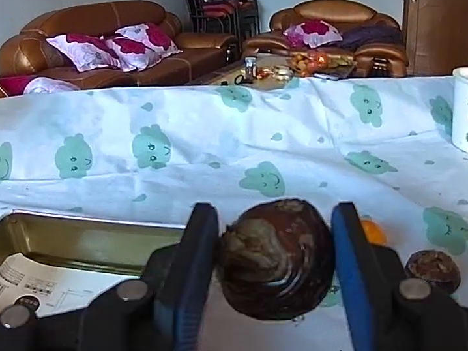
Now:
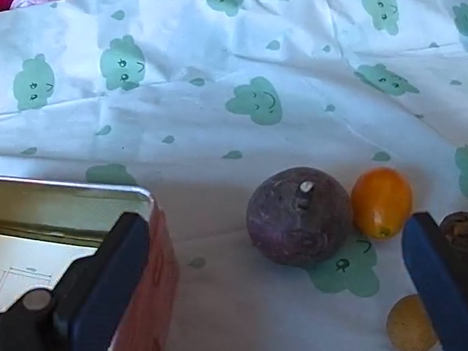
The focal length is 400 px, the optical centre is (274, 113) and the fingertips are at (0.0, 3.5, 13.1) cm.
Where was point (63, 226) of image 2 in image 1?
[114, 261]
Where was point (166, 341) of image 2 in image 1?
[199, 337]
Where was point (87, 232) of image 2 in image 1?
[135, 266]
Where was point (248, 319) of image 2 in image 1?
[263, 323]
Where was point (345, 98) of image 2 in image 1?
[335, 177]
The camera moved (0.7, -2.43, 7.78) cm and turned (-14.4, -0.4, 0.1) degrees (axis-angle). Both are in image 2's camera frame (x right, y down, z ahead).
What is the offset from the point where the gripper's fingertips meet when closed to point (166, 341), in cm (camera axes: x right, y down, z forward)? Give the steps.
In image 1: (199, 337)
Lens distortion: significant, but it mostly cancels in the depth
Corrected for the turn = (199, 337) rotated by (14.4, 0.4, -0.1) degrees = (209, 219)
Shift in y = 219 - 341 = -122 px
Pixels from centre = 219 - 113 = 106 px
Depth = (focal length × move down - pixels from centre × move ahead) / shift = (400 × (-2.43) - 106 × 7.78) / (-122) = (-972 - 824.68) / (-122) = -1796.68 / (-122) = 14.7 cm
Right of the camera ≈ -4.7 cm
Down from the camera ≈ 9.7 cm
From the fingertips = (right, down, depth) - fingertips = (-4.7, 9.7, 14.7) - (0.0, 3.5, 13.1) = (-4.7, 6.2, 1.6) cm
Between the fingers? no
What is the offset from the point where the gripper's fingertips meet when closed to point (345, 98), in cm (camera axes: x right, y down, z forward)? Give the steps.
In image 1: (335, 177)
Lens distortion: small
Corrected for the turn = (335, 177) rotated by (14.4, 0.4, -0.1) degrees = (337, 76)
Shift in y = 76 - 98 = -22 px
Pixels from centre = 76 - 113 = -37 px
Depth = (focal length × move down - pixels from centre × move ahead) / shift = (400 × (-2.43) - (-37) × 7.78) / (-22) = (-972 - (-287.86)) / (-22) = -684.14 / (-22) = 31.1 cm
Right of the camera = (x - centre x) × depth / focal length = (345 - 274) × 31.1 / 400 = 5.5 cm
Down from the camera = (y - centre y) × depth / focal length = (98 - 113) × 31.1 / 400 = -1.2 cm
From the fingertips = (right, down, depth) - fingertips = (5.5, -1.2, 31.1) - (0.0, 3.5, 13.1) = (5.5, -4.7, 18.0) cm
Between the fingers? no
